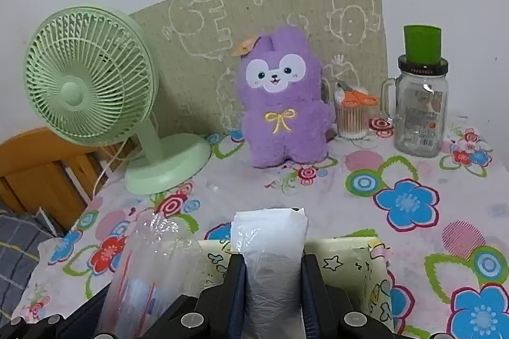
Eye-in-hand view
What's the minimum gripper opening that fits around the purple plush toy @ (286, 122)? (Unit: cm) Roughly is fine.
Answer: 12 cm
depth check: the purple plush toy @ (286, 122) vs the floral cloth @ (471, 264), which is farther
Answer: the purple plush toy
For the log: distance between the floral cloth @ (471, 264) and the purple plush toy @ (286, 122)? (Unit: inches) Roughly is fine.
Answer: 12 in
